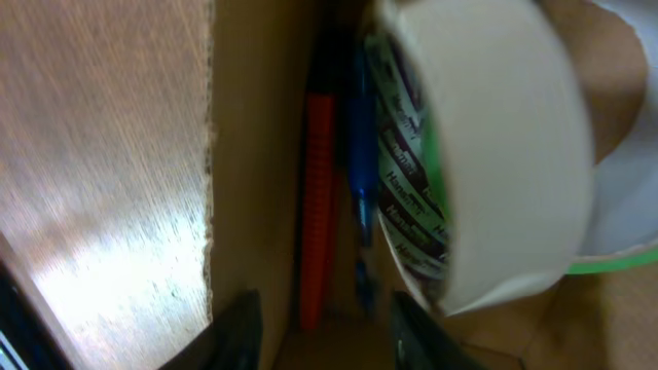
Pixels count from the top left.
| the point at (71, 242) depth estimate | 22 centimetres |
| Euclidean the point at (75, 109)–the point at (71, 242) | 9 centimetres |
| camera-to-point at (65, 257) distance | 22 centimetres |
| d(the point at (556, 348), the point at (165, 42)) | 25 centimetres |
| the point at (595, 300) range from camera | 16 centimetres |
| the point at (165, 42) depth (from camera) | 15 centimetres |
